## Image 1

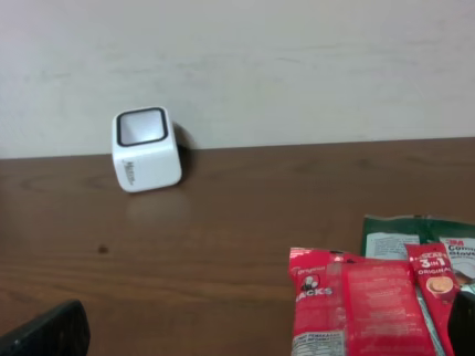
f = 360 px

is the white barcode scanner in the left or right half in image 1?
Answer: Left
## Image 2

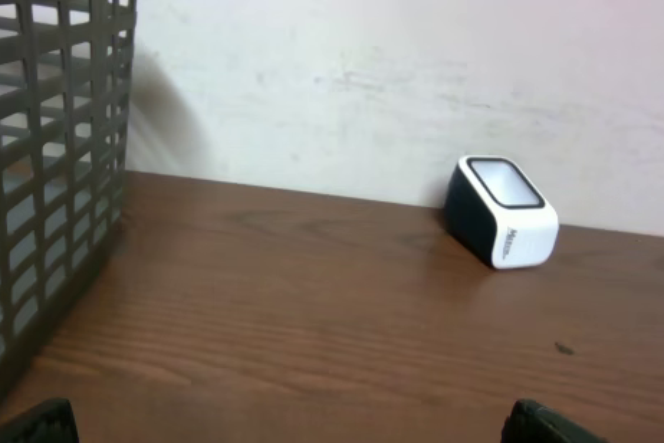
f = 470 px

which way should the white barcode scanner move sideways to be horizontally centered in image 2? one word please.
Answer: Left
